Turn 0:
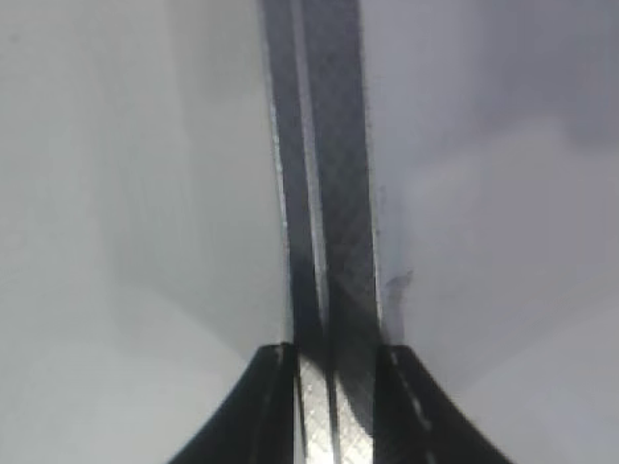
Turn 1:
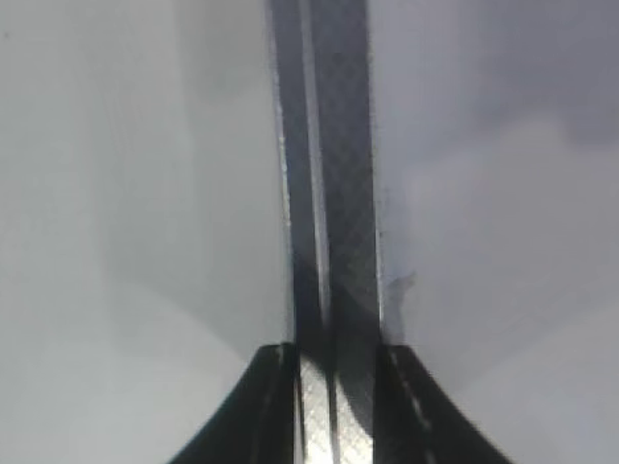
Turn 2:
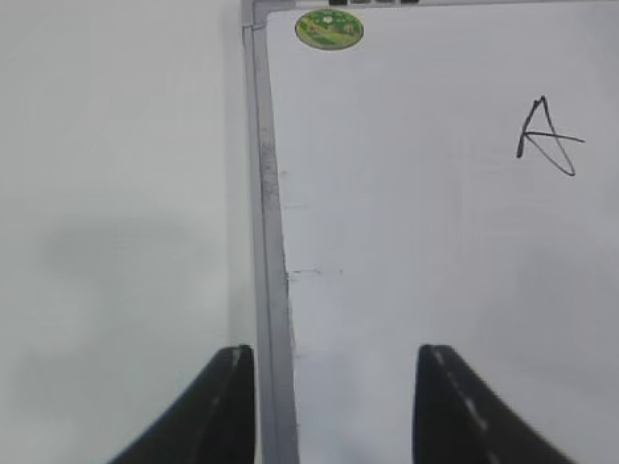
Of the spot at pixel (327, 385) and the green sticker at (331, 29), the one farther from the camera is the green sticker at (331, 29).
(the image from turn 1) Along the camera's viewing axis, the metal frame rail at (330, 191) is 12.3 cm out.
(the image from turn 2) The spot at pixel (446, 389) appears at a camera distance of 9.8 cm.
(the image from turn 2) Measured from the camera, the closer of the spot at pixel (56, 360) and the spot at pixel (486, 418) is the spot at pixel (486, 418).
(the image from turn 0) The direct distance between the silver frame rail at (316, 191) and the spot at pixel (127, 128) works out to 3.7 cm.
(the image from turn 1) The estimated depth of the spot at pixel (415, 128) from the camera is 12.3 cm.
